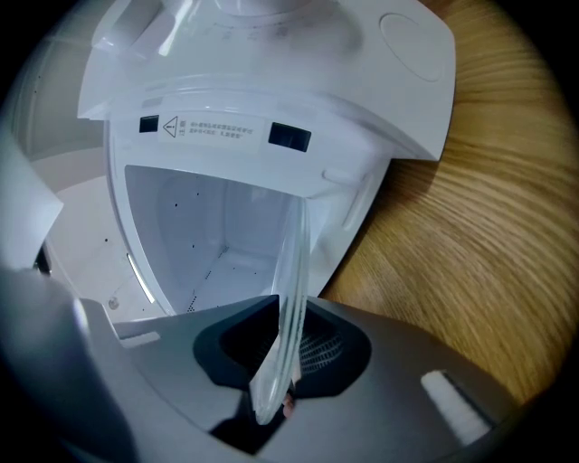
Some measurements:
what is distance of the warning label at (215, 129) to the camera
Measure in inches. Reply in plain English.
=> From where the picture was taken, the warning label at (215, 129) is about 2.5in away.
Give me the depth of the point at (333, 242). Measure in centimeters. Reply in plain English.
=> Looking through the camera, the point at (333, 242) is about 10.1cm away.
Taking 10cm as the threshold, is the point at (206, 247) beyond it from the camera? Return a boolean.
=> true
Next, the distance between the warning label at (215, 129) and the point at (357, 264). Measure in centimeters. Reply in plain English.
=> A straight line from the warning label at (215, 129) to the point at (357, 264) would be 14.6cm long.
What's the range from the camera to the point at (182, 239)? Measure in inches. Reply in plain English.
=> Along the camera's viewing axis, the point at (182, 239) is 8.2in out.
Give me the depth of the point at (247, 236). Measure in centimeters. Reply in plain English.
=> From the lens, the point at (247, 236) is about 39.6cm away.
